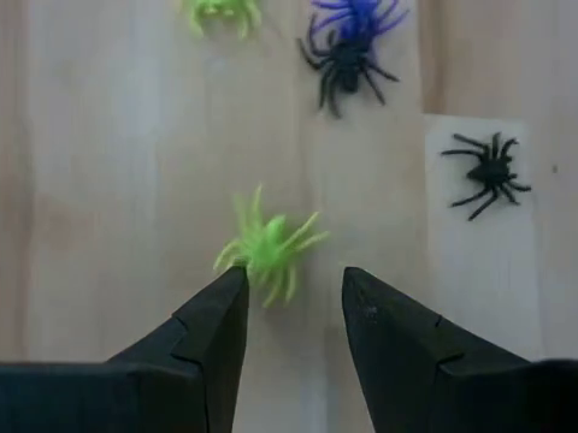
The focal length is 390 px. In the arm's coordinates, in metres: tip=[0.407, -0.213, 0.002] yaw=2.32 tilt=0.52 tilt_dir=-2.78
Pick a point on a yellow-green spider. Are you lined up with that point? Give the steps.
Yellow-green spider: at (267, 245)
Where the gripper would land: (289, 286)
Offset right in the image ≈ -0.008 m
Offset up in the image ≈ 0.012 m
Image right, in the arm's axes = (cos(yaw), sin(yaw)) = (cos(2.32), sin(2.32)) = (-0.681, 0.732)
Image up, in the arm's axes = (-sin(yaw), cos(yaw)) = (-0.732, -0.681)
Move = offset right × image right + offset up × image up = -0.008 × (-0.681, 0.732) + 0.012 × (-0.732, -0.681) = (-0.003, -0.014) m
Target = tip + move = (0.407, -0.213) + (-0.003, -0.014) = (0.404, -0.227) m
Length of the move = √((-0.003)² + (-0.014)²) = 0.014 m
Lined up (within 0.02 m)? 0.014 < 0.02, so yes
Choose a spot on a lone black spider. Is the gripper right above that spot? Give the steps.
Lone black spider: at (490, 175)
Where the gripper would land: (289, 286)
Offset right in the image ≈ 0.074 m
Offset up in the image ≈ 0.038 m
Image right, in the arm's axes = (cos(yaw), sin(yaw)) = (cos(2.32), sin(2.32)) = (-0.681, 0.732)
Image up, in the arm's axes = (-sin(yaw), cos(yaw)) = (-0.732, -0.681)
Move = offset right × image right + offset up × image up = 0.074 × (-0.681, 0.732) + 0.038 × (-0.732, -0.681) = (-0.078, 0.028) m
Target = tip + move = (0.407, -0.213) + (-0.078, 0.028) = (0.329, -0.185) m
Length of the move = √((-0.078)² + 0.028²) = 0.083 m
Lined up (within 0.02 m)? 0.083 ≥ 0.02, so no
